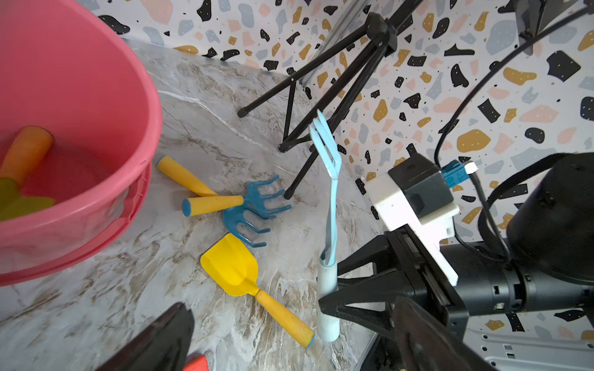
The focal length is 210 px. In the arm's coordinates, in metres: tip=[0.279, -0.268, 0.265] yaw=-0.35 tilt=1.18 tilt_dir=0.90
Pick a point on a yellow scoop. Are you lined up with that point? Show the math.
Yellow scoop: pixel (227, 262)
Where the gripper would land if lowered vertically: (174, 334)
Offset right in the picture ~ 0.051 m
Offset up in the picture ~ 0.093 m
Picture right, in the arm's axes = (cos(yaw), sin(yaw)) = (cos(-0.35), sin(-0.35)) = (0.939, -0.343)
Picture up, in the arm's axes = (-sin(yaw), cos(yaw)) = (0.343, 0.939)
Move = offset right * picture right + offset up * picture up = 0.051 * (0.939, -0.343) + 0.093 * (0.343, 0.939) = (0.080, 0.070) m
Goal = tip + move = (0.279, -0.268) + (0.080, 0.070) = (0.359, -0.198) m
Distance to move = sqrt(0.080**2 + 0.070**2) = 0.106 m
Lined up (within 0.02 m)? 0.106 >= 0.02, so no
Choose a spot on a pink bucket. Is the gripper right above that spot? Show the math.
Pink bucket: pixel (77, 87)
Where the gripper would land if lowered vertically: (174, 334)
Offset right in the picture ~ -0.171 m
Offset up in the picture ~ 0.192 m
Picture right, in the arm's axes = (cos(yaw), sin(yaw)) = (cos(-0.35), sin(-0.35)) = (0.939, -0.343)
Picture up, in the arm's axes = (-sin(yaw), cos(yaw)) = (0.343, 0.939)
Move = offset right * picture right + offset up * picture up = -0.171 * (0.939, -0.343) + 0.192 * (0.343, 0.939) = (-0.095, 0.239) m
Goal = tip + move = (0.279, -0.268) + (-0.095, 0.239) = (0.184, -0.029) m
Distance to move = sqrt((-0.095)**2 + 0.239**2) = 0.257 m
Lined up (within 0.02 m)? 0.257 >= 0.02, so no
